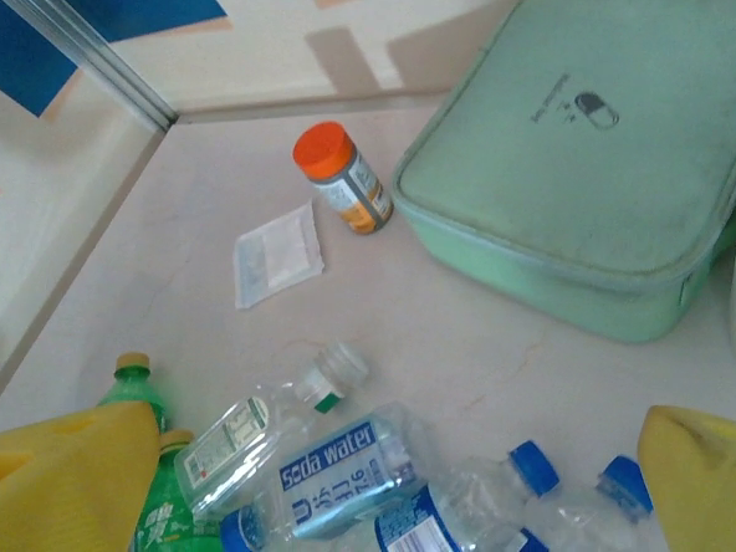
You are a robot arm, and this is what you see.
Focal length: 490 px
If something were placed exactly halfway between the orange-capped jar and the bottle seen at (168,527), would it appear to the left of the orange-capped jar? -> yes
If the gripper pushed the orange-capped jar sideways away from itself, which way would the orange-capped jar slide, left or right, from the camera's view? -> left
Gripper yanks the bottle seen at (168,527) sideways, camera view: which way does it go, left or right? -> right
Sweeping your gaze up the frame from its lower edge, which would you notice first, the orange-capped jar or the bottle seen at (168,527)? -> the bottle
